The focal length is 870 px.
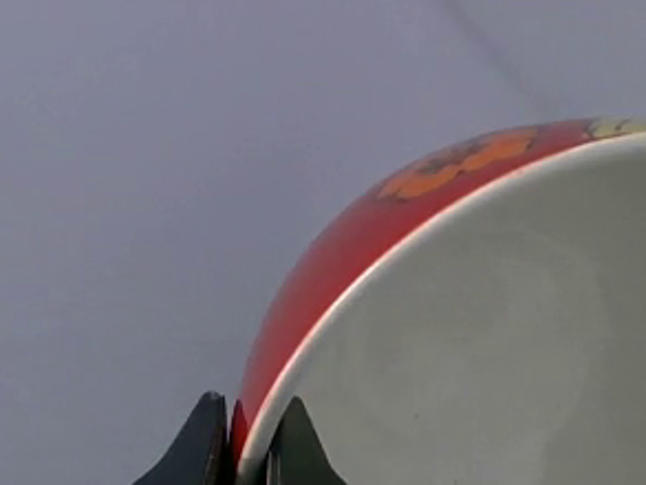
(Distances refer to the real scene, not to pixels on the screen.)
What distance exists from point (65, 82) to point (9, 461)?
17.7 centimetres

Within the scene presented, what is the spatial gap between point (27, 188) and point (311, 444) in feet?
1.015

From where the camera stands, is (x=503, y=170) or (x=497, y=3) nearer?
(x=503, y=170)

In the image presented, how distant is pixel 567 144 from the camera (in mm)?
115

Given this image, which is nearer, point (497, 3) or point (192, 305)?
point (192, 305)

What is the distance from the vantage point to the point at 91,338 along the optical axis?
16.00 inches

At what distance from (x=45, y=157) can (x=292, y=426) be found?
308mm

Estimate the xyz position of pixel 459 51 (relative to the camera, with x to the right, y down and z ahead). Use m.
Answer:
(0.084, -0.117, 0.545)

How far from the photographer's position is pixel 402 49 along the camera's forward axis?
51.8 cm

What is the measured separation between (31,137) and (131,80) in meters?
0.057

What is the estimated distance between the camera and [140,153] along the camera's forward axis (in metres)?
0.421

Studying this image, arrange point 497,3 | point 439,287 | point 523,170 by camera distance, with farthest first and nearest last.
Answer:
point 497,3
point 439,287
point 523,170

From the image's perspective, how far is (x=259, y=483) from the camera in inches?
3.89

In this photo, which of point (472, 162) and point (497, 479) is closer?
point (472, 162)

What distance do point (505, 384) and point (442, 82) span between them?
1.239 ft

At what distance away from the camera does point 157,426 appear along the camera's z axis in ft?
1.409

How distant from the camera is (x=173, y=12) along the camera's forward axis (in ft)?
1.408

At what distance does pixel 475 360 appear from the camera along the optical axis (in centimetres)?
18.1

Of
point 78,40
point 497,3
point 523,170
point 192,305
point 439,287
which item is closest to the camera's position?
point 523,170

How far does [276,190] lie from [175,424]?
13.5 cm

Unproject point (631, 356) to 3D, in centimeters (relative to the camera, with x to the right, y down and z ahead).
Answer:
(6.3, 2.3, 17.8)

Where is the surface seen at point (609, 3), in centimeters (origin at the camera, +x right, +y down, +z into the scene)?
(15.0, -12.5, 46.6)

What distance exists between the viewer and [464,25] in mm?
543
